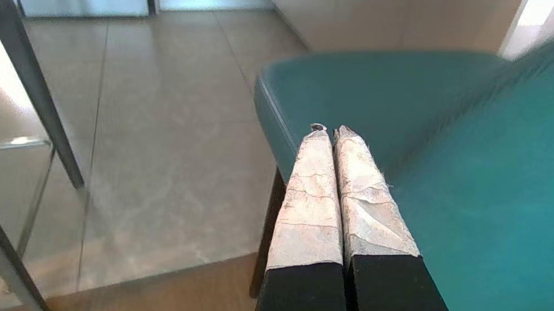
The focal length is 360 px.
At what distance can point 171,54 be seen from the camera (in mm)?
1833

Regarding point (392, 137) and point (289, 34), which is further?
point (289, 34)

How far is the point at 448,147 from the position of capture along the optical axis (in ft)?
0.506

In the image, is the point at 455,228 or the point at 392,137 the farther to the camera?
the point at 392,137

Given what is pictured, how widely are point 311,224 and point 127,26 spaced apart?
7.434ft

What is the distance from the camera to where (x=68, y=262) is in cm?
90.6

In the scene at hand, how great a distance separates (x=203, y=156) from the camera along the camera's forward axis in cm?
124.5

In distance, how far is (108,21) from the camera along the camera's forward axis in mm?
2093

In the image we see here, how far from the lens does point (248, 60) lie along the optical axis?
6.057ft

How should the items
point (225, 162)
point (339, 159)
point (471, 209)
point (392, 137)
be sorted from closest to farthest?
point (339, 159)
point (471, 209)
point (392, 137)
point (225, 162)

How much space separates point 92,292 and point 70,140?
0.627m

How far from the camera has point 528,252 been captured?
0.501ft

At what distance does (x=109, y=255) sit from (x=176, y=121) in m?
0.604

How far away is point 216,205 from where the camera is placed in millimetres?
1080

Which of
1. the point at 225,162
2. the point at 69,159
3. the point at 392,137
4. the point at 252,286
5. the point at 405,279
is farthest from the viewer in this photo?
the point at 225,162

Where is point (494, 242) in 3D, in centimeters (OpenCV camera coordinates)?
(10.1, 4.0, 15.8)

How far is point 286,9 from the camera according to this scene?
6.779ft

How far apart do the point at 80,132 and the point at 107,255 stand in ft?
1.867

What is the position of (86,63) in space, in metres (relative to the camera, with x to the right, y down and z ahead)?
(-0.872, -0.424, 1.701)

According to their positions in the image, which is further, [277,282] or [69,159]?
[69,159]

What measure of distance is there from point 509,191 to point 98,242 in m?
1.010

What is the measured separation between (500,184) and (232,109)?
1384mm

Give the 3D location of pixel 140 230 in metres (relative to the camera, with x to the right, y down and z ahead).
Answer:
(-0.368, 0.205, 0.994)
